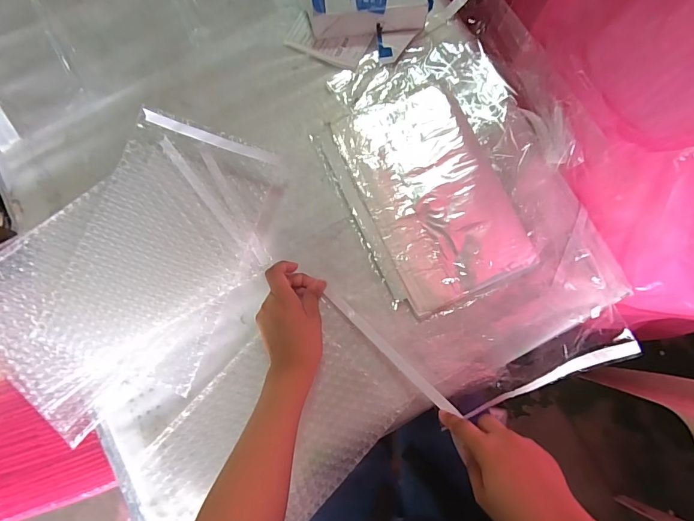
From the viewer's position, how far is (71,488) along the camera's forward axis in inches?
23.73

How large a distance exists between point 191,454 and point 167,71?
0.491 meters

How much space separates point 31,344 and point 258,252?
10.72 inches

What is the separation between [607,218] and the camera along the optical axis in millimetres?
499

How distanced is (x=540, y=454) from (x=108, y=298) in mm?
473

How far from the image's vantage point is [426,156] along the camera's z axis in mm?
517

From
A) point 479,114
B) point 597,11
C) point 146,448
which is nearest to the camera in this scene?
point 597,11

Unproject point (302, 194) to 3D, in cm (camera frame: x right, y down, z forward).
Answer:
(-5.8, -8.5, 52.9)

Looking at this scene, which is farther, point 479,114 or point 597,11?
point 479,114

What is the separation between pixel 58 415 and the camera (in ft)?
1.553

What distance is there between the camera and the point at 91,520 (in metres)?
1.149

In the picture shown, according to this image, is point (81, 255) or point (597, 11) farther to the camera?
point (81, 255)

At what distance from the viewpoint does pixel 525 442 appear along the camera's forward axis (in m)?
0.367

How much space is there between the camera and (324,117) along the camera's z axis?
0.538 m

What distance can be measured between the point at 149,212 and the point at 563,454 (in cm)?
130.1

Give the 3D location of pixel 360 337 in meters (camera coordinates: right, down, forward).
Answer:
(0.016, 0.093, 0.496)

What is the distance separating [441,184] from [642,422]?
1.149 metres

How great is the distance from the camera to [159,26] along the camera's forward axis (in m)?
0.562

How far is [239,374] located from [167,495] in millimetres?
151

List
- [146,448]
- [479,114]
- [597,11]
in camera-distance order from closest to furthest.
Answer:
1. [597,11]
2. [146,448]
3. [479,114]

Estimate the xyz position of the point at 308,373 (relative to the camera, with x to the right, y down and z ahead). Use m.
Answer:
(-0.041, 0.119, 0.433)

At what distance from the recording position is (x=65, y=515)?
44.74 inches
